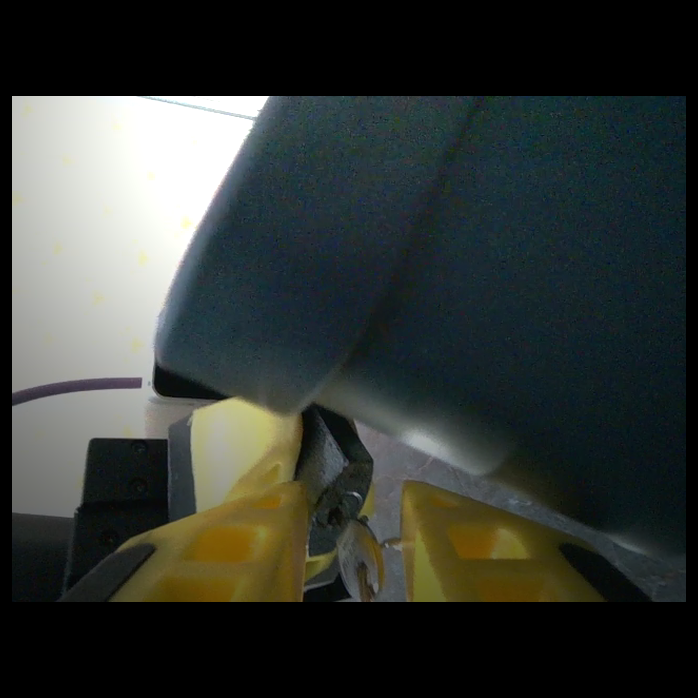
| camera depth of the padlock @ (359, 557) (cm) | 8.9 |
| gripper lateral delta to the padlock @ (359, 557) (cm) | right 0.1 |
